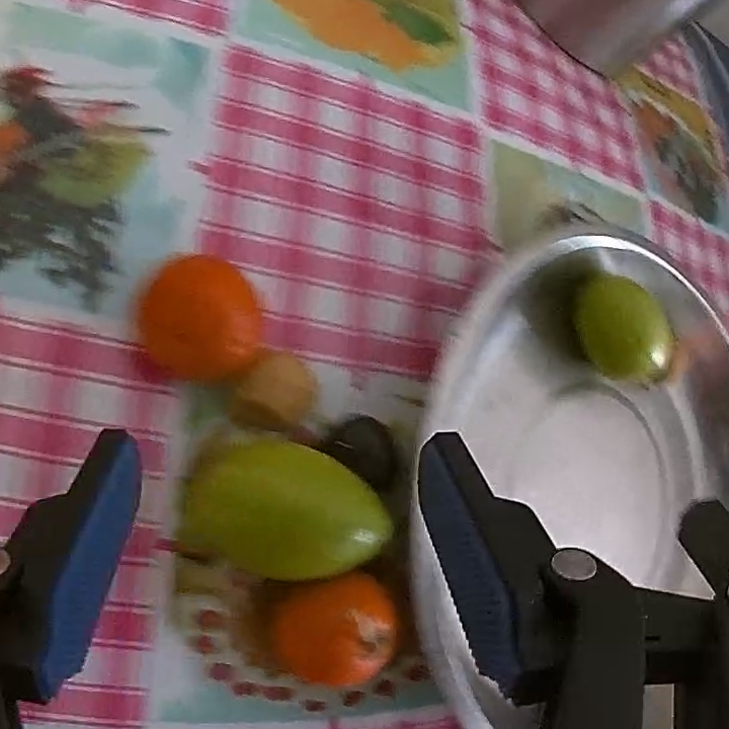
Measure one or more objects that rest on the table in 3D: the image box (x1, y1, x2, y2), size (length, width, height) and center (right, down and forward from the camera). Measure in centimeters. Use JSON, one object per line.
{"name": "green mango", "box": [179, 436, 393, 581], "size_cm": [5.3, 3.5, 3.3], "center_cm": [-2.3, 4.3, 17.1]}

